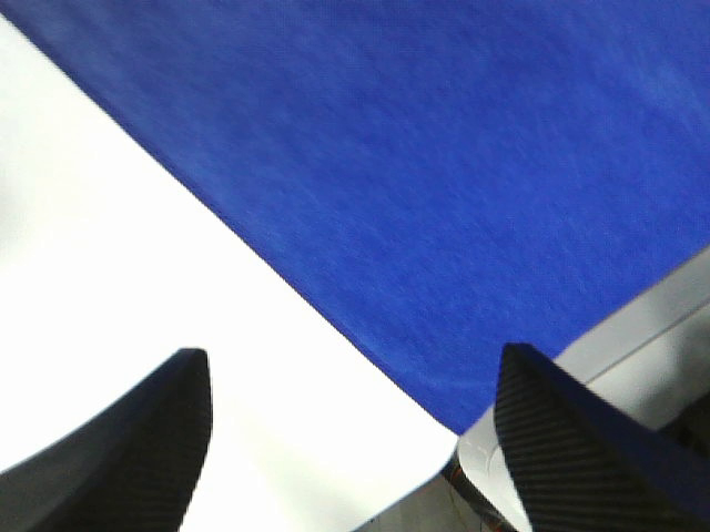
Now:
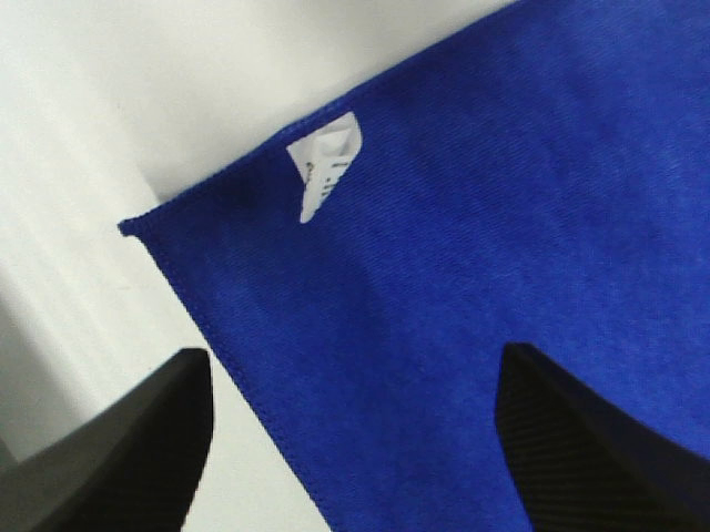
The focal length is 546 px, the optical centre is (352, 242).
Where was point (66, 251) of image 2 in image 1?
out of view
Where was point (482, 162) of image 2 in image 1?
out of view
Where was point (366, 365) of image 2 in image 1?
out of view
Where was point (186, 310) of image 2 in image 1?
out of view
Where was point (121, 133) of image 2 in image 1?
out of view
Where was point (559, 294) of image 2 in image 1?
out of view
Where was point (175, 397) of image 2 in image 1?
on the gripper
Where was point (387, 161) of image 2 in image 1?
out of view
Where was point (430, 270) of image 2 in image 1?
out of view
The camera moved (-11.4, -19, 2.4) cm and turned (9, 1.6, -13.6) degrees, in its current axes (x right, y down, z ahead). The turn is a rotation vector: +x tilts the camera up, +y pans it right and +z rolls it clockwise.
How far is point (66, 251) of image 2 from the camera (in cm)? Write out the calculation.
Match in image 1: out of view, so can't triangulate
Depth by eye ≈ 19.8 cm
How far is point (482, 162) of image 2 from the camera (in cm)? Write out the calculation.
Match in image 1: out of view, so can't triangulate
Depth by eye ≈ 18.7 cm
